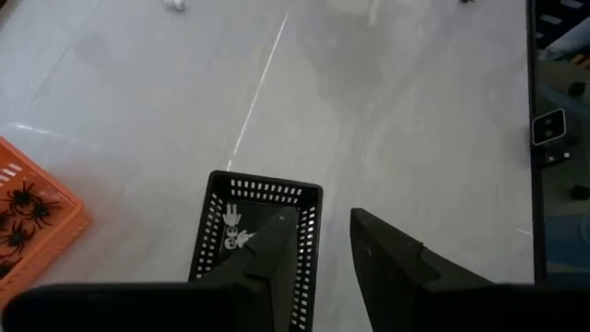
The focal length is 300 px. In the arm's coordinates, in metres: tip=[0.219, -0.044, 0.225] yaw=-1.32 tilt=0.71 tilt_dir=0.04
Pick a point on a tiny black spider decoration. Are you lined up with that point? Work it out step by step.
Tiny black spider decoration: at (21, 197)
Spot straight below the gripper: (270, 257)
Error right in the image ≈ -0.253 m
Error up in the image ≈ 0.056 m
Image right, in the arm's axes = (cos(yaw), sin(yaw)) = (cos(-1.32), sin(-1.32)) = (0.248, -0.969)
Image up, in the arm's axes = (-sin(yaw), cos(yaw)) = (0.969, 0.248)
Move = error right · image right + error up · image up = -0.253 · (0.248, -0.969) + 0.056 · (0.969, 0.248) = (-0.008, 0.259) m
New position = tip + move = (0.219, -0.044) + (-0.008, 0.259) = (0.211, 0.215) m
Distance to move = √((-0.008)² + 0.259²) = 0.259 m
Lined up (within 0.02 m)? 0.259 ≥ 0.02, so no
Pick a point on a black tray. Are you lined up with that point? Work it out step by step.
Black tray: at (261, 195)
Spot straight below the gripper: (270, 257)
Error right in the image ≈ -0.013 m
Error up in the image ≈ 0.064 m
Image right, in the arm's axes = (cos(yaw), sin(yaw)) = (cos(-1.32), sin(-1.32)) = (0.248, -0.969)
Image up, in the arm's axes = (-sin(yaw), cos(yaw)) = (0.969, 0.248)
Move = error right · image right + error up · image up = -0.013 · (0.248, -0.969) + 0.064 · (0.969, 0.248) = (0.059, 0.028) m
New position = tip + move = (0.219, -0.044) + (0.059, 0.028) = (0.278, -0.016) m
Distance to move = √(0.059² + 0.028²) = 0.065 m
Lined up (within 0.02 m)? 0.065 ≥ 0.02, so no
